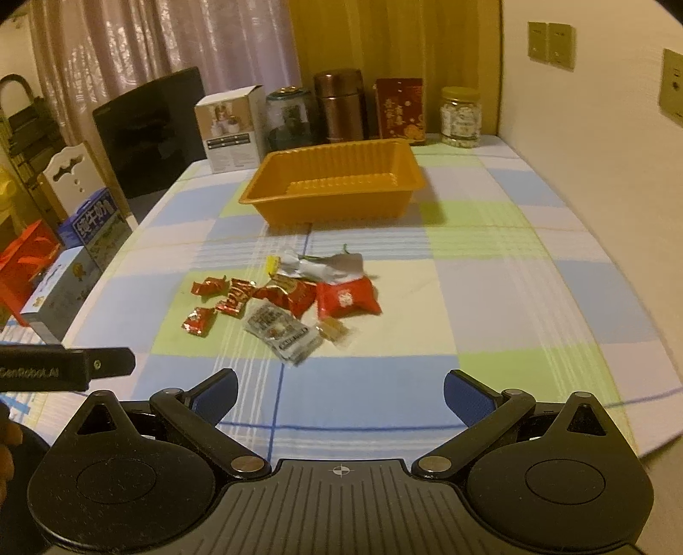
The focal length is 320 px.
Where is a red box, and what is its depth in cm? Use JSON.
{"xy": [401, 109], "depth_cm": 60.7}
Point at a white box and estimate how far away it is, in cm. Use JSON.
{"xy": [230, 128], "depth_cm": 60.4}
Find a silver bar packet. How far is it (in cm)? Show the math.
Location: (281, 331)
Edges: (268, 347), (294, 317)
Apparent size = √((294 − 268)² + (347 − 317)²) = 40 px
Physical size ≈ 4.1 cm
Distance = focal length × physical size / apparent size = 320 × 4.1 / 40 = 32.8 cm
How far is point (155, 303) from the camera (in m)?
0.392
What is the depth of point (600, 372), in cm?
24.3
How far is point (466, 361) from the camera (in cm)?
28.5
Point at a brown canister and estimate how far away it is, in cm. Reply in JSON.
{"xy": [341, 106], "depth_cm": 60.4}
